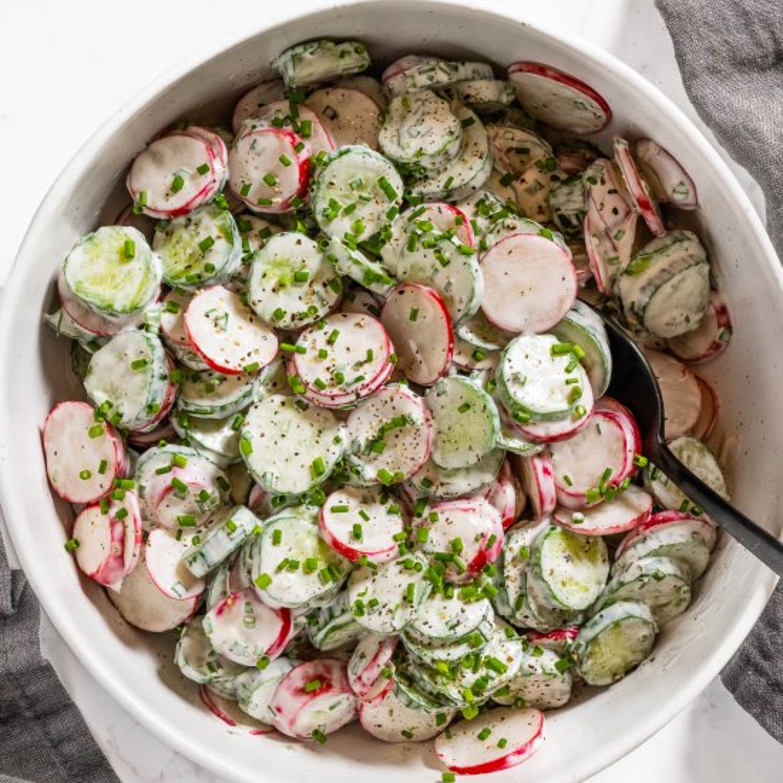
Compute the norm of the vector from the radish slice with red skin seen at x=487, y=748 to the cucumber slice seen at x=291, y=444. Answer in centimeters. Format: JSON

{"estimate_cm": 11.4}

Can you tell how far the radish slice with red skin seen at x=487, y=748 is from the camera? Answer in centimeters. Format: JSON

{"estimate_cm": 52.6}

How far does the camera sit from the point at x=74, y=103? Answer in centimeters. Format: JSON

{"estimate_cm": 57.1}

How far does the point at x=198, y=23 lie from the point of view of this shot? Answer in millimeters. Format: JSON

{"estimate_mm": 569}

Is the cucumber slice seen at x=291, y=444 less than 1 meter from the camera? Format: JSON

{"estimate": true}

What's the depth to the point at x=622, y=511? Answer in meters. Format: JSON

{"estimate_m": 0.524}

